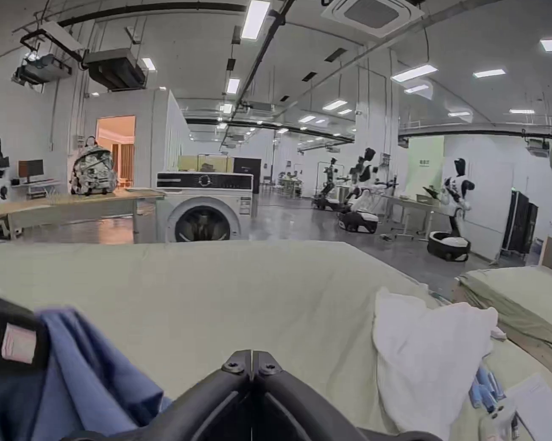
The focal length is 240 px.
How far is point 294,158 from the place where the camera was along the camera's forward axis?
7832mm

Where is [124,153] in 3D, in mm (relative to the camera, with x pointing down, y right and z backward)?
(-1923, -4006, -5505)

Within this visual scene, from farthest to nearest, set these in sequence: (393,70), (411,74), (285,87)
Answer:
(285,87) > (393,70) > (411,74)

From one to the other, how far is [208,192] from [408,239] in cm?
412.2

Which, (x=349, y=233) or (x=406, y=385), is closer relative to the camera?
(x=406, y=385)

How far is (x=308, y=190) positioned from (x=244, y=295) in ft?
24.150

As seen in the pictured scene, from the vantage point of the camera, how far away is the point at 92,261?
1.977 ft

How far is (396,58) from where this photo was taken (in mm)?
5806

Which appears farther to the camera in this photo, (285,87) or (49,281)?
(285,87)

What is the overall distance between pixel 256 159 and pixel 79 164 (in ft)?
22.667

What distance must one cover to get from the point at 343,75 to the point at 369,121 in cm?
195.1

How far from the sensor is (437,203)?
143.33 inches

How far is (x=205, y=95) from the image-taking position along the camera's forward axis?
23.589 feet

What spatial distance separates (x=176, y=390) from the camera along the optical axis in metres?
0.249

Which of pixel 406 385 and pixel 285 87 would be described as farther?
pixel 285 87

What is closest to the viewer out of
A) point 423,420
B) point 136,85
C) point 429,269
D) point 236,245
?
point 423,420

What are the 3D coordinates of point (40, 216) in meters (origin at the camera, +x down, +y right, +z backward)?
(-0.056, -1.041, -0.726)

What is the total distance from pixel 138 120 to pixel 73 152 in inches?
74.16

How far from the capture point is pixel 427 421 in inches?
7.57

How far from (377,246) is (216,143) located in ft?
20.189

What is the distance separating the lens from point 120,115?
5091mm

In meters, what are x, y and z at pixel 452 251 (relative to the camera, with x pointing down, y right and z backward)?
(0.384, 2.659, -2.994)

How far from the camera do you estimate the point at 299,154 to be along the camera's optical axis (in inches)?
308.20
